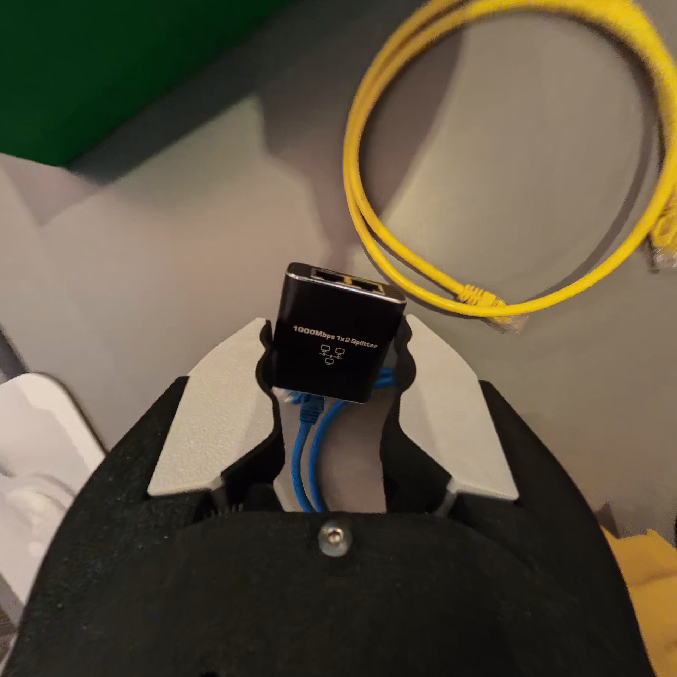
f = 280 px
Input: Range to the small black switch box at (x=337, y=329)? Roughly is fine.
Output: approx. 122 mm
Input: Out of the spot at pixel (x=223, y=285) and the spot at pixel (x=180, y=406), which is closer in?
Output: the spot at pixel (x=180, y=406)
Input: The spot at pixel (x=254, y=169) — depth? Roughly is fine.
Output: approx. 173 mm
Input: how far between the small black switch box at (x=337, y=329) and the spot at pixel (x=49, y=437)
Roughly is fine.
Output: approx. 263 mm
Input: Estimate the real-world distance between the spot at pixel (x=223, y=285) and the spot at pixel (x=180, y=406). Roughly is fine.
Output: approx. 128 mm
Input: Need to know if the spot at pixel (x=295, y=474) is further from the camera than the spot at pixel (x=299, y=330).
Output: yes
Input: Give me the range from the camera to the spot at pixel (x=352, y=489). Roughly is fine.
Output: approx. 212 mm
